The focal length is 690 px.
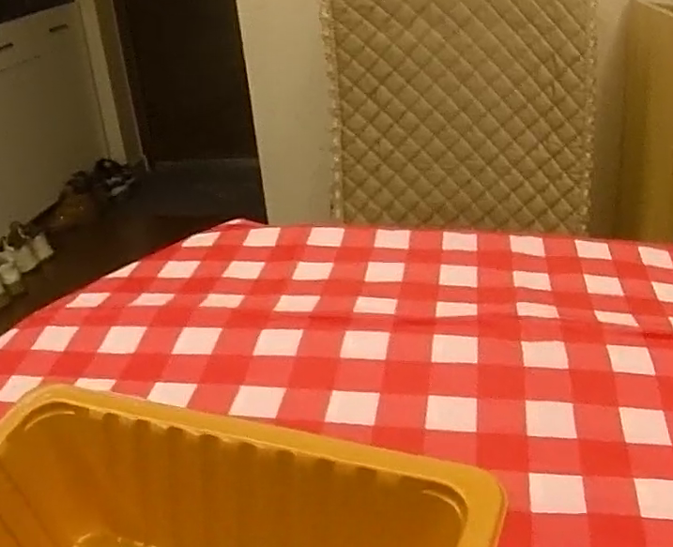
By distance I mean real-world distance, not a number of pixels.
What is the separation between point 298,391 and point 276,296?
0.118 metres

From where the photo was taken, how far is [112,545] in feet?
0.970

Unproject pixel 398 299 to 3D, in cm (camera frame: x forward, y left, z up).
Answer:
(49.2, -4.3, -1.8)

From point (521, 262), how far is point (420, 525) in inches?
12.93

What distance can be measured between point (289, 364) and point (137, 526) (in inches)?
6.06

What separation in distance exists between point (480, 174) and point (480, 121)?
88 mm

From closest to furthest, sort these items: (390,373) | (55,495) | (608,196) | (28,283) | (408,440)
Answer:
(55,495) → (408,440) → (390,373) → (608,196) → (28,283)

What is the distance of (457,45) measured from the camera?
1065 mm

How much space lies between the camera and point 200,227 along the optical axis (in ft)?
8.572

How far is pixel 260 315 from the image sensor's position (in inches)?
18.80

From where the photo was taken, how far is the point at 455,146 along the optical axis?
1.120m

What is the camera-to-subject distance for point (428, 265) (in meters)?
0.539

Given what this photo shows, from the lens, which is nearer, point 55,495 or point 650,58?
point 55,495

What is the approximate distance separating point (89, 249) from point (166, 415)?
2.414m

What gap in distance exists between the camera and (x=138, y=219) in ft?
9.004

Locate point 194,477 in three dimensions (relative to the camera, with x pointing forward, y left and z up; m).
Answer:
(0.275, 0.058, -0.083)

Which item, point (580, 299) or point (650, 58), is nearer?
point (580, 299)

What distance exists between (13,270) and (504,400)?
2.201 metres

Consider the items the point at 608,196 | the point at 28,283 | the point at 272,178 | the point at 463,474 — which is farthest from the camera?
the point at 28,283

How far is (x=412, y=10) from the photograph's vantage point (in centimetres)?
105.5

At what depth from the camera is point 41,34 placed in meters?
2.601

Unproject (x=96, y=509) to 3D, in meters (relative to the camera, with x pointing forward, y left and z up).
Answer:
(0.300, 0.112, -0.109)
